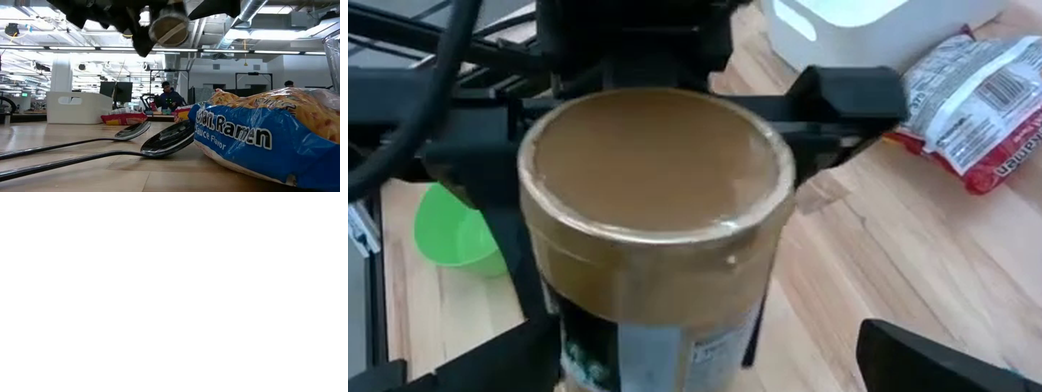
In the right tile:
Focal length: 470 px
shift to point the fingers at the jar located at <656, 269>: Left 1.3 centimetres, up 2.3 centimetres.
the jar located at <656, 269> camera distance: 8.7 centimetres.
